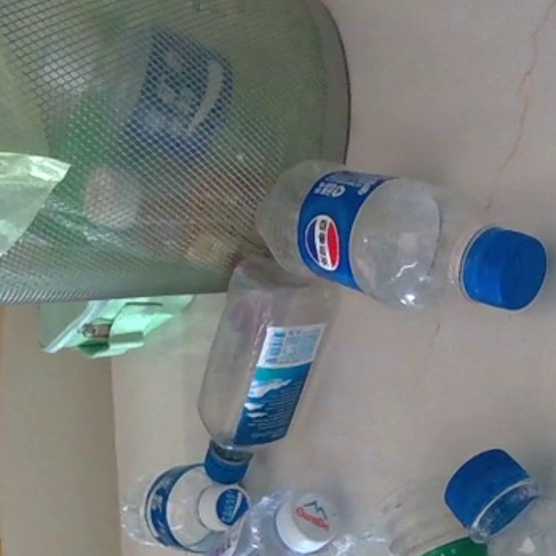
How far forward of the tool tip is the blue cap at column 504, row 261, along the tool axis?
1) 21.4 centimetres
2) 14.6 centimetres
2)
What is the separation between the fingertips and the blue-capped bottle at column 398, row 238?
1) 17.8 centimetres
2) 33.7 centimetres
1)
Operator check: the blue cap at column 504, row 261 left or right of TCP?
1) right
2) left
1)
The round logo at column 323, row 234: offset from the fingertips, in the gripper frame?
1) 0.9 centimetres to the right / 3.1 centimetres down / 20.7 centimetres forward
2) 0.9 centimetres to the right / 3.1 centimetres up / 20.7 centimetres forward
1)
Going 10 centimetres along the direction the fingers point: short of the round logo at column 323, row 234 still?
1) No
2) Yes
2)
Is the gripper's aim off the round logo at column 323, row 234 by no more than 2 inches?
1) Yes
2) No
1)
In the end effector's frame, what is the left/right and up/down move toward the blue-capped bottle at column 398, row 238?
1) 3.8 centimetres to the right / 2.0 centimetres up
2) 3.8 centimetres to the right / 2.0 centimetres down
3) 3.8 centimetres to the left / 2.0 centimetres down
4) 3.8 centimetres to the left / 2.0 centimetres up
2)
